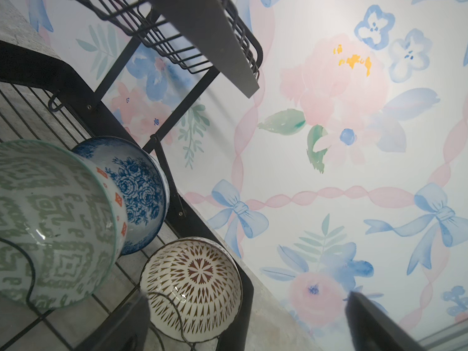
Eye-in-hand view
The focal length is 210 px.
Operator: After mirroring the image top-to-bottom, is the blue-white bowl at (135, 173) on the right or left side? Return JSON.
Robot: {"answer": "left"}
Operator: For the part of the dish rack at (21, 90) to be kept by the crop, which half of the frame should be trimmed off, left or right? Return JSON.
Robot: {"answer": "right"}
